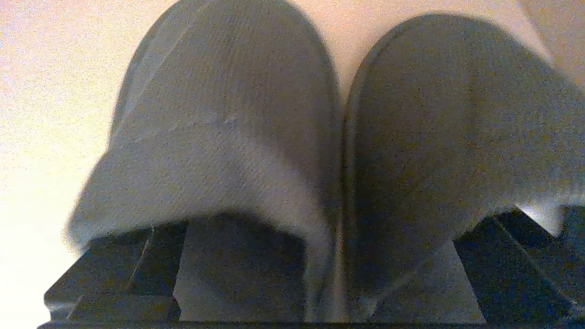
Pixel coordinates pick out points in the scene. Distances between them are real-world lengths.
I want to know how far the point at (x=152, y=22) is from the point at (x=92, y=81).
They're about 4.7 cm apart.
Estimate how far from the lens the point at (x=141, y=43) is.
About 16.4 cm.
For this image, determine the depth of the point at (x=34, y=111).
I'd estimate 14.6 cm.
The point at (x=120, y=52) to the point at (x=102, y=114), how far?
Approximately 3.8 cm.
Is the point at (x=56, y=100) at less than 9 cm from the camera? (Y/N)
N
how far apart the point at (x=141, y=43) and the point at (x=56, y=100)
My estimate is 5.3 cm.
